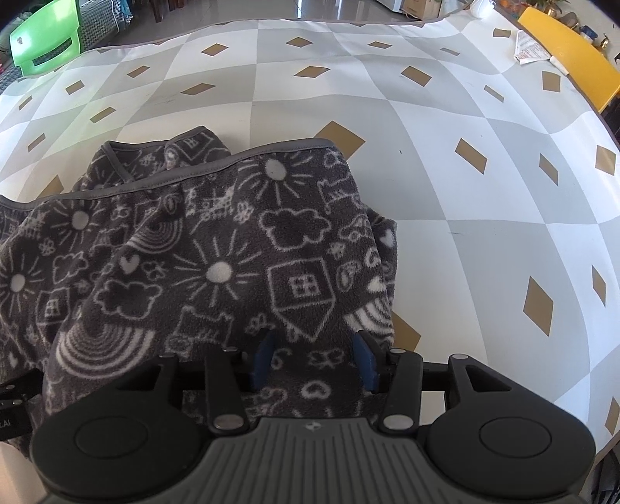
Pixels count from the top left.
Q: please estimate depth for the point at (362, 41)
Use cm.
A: 46.4 centimetres
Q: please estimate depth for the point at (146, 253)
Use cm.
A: 16.6 centimetres
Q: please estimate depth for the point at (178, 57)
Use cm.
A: 41.3 centimetres
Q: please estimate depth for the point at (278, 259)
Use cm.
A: 16.3 centimetres
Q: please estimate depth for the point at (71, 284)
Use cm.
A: 14.9 centimetres
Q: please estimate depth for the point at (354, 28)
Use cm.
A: 50.8 centimetres
